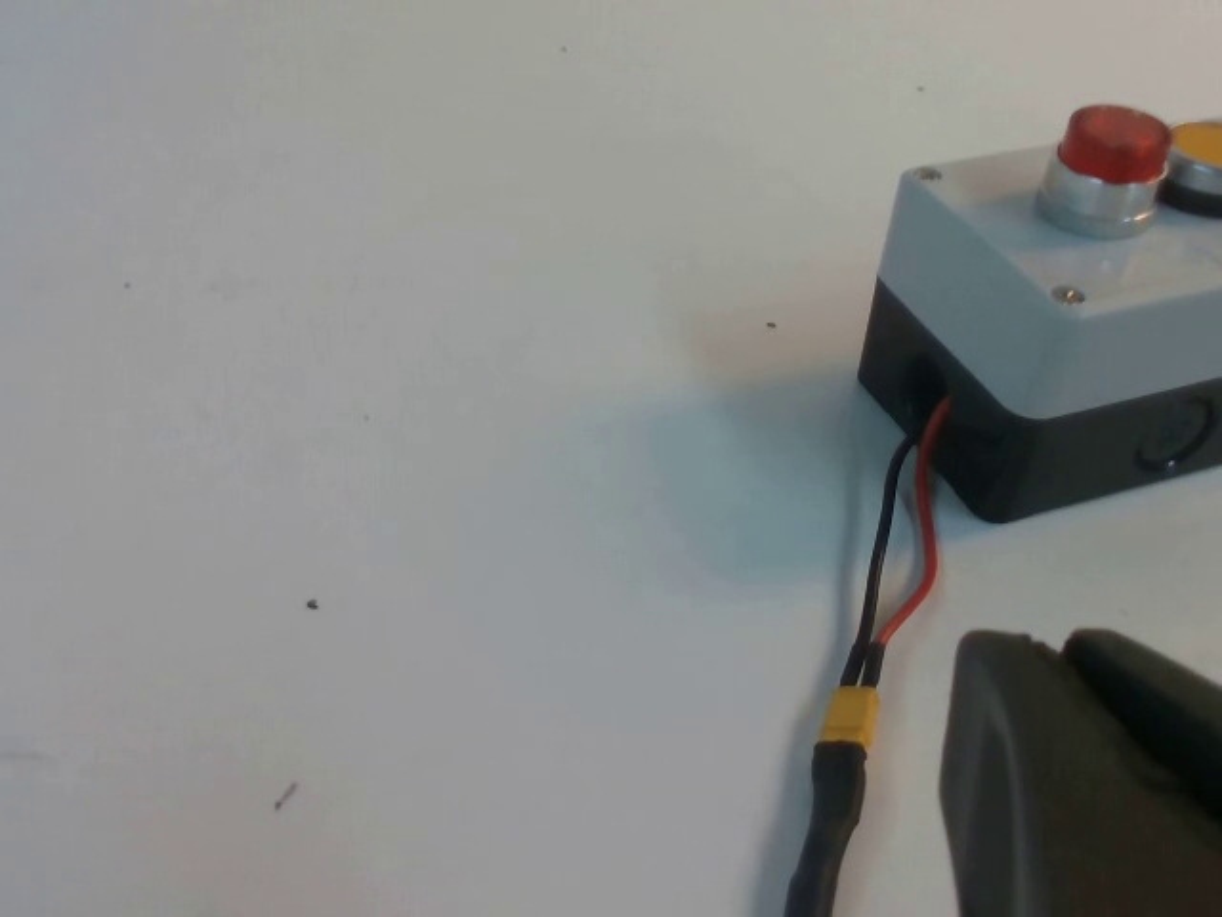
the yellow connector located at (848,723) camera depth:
10.0 inches.
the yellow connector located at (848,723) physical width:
0.4 inches.
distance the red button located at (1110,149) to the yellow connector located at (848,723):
5.6 inches.
